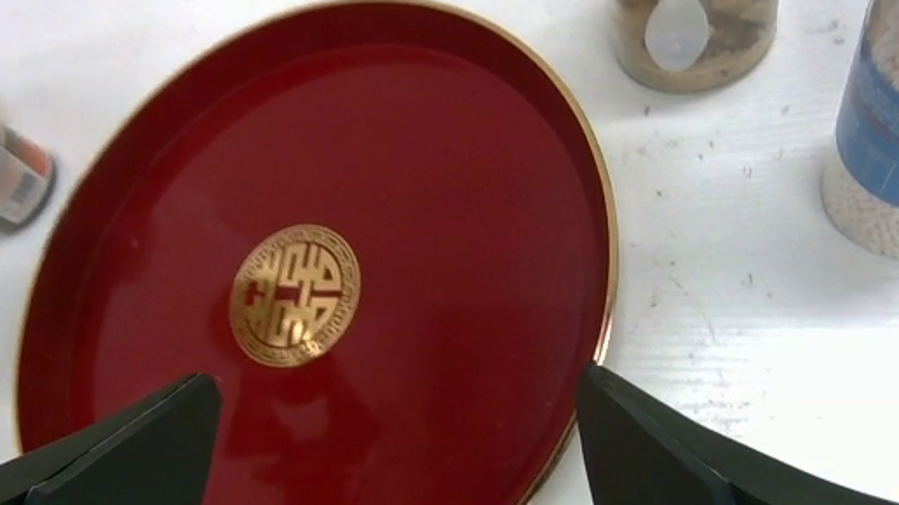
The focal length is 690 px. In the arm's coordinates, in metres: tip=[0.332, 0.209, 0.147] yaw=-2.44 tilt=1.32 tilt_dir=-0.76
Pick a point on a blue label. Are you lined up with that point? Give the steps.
Blue label: at (889, 134)
Spot straight below the gripper: (529, 471)
Offset right in the picture ~ 0.120 m
Offset up in the picture ~ 0.071 m
Picture right, in the arm's axes = (cos(yaw), sin(yaw)) = (cos(-2.44), sin(-2.44)) = (-0.764, -0.645)
Picture up, in the arm's axes = (-sin(yaw), cos(yaw)) = (0.645, -0.764)
Move = offset right * picture right + offset up * picture up = 0.120 * (-0.764, -0.645) + 0.071 * (0.645, -0.764) = (-0.046, -0.132) m
Target = tip + move = (0.332, 0.209) + (-0.046, -0.132) = (0.286, 0.077) m
Distance to move = sqrt((-0.046)**2 + (-0.132)**2) = 0.140 m
Lined up (within 0.02 m)? 0.140 >= 0.02, so no
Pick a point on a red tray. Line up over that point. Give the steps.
Red tray: at (351, 220)
Spot straight below the gripper: (529, 471)
Offset right in the picture ~ -0.077 m
Offset up in the picture ~ 0.124 m
Picture right, in the arm's axes = (cos(yaw), sin(yaw)) = (cos(-2.44), sin(-2.44)) = (-0.764, -0.645)
Picture up, in the arm's axes = (-sin(yaw), cos(yaw)) = (0.645, -0.764)
Move = offset right * picture right + offset up * picture up = -0.077 * (-0.764, -0.645) + 0.124 * (0.645, -0.764) = (0.139, -0.045) m
Target = tip + move = (0.332, 0.209) + (0.139, -0.045) = (0.471, 0.164) m
Distance to move = sqrt(0.139**2 + (-0.045)**2) = 0.146 m
Lined up to begin with (within 0.02 m)? 0.146 >= 0.02, so no
